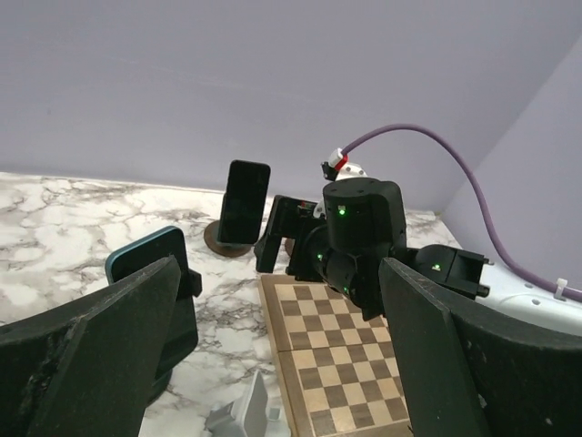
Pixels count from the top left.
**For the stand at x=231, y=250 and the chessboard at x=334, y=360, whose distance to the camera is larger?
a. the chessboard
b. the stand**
b

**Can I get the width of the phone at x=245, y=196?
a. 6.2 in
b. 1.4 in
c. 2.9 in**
c

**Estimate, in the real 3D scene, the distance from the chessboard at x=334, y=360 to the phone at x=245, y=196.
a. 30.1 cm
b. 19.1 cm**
a

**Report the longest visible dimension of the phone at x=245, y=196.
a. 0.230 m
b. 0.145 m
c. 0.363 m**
b

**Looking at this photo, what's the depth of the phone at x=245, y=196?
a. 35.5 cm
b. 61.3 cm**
b

